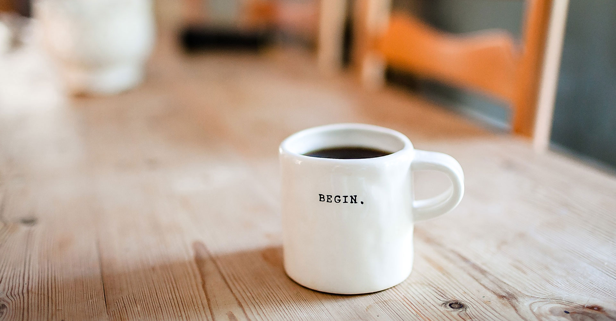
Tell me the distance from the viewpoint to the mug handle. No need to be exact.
47 cm
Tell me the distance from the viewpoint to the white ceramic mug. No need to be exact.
44 cm
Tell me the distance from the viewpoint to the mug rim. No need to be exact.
50 cm
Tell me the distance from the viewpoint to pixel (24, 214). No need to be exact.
58 cm
